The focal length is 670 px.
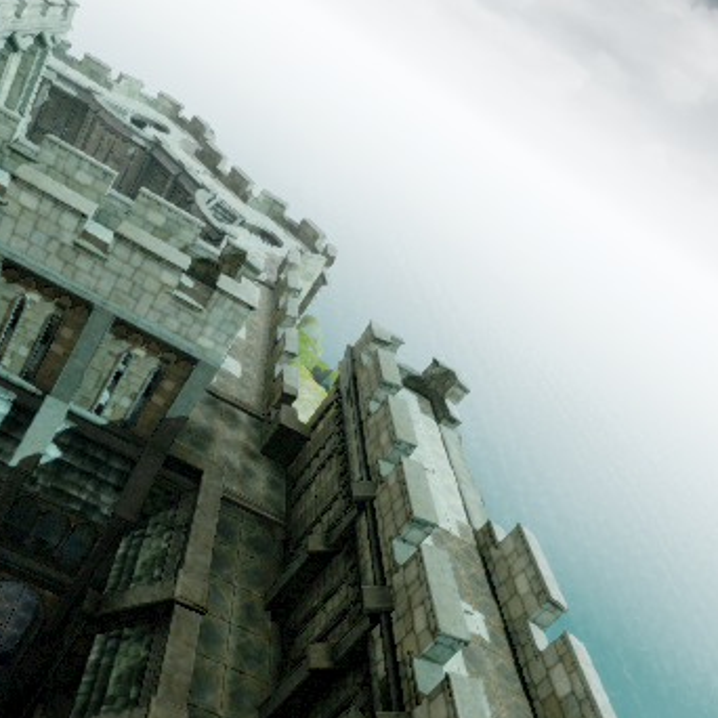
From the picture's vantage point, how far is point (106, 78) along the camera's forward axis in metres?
51.2

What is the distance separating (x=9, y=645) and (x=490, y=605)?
1794cm

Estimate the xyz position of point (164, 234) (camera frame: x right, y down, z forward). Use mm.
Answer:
(-6073, -3833, 20081)

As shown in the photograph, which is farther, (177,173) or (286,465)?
(177,173)

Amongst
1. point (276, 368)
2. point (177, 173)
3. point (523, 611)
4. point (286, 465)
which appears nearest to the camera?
point (523, 611)

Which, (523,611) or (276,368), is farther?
(276,368)

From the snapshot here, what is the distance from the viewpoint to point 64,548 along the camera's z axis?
20398 millimetres

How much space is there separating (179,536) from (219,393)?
7.70 m

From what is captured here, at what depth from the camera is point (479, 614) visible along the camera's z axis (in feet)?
51.2

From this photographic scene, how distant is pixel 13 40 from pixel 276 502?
2287 cm

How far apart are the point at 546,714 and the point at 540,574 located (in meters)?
3.02

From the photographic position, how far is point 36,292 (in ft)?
56.6

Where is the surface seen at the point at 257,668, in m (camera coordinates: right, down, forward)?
(-2.63, 7.74, 16.48)

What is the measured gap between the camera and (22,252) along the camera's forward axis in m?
16.5

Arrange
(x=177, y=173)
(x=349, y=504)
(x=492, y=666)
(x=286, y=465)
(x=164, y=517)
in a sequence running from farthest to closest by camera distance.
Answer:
(x=177, y=173) → (x=286, y=465) → (x=164, y=517) → (x=349, y=504) → (x=492, y=666)

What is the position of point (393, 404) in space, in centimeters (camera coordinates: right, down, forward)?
(81, 126, 1884)

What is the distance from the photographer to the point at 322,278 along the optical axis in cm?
4440

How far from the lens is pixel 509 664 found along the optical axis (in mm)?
14814

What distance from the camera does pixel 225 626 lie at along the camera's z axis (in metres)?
16.9

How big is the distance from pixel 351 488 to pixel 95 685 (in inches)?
299

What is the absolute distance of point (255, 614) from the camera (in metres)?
17.9

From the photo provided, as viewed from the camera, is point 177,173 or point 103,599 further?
point 177,173

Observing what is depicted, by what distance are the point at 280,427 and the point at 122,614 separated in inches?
360
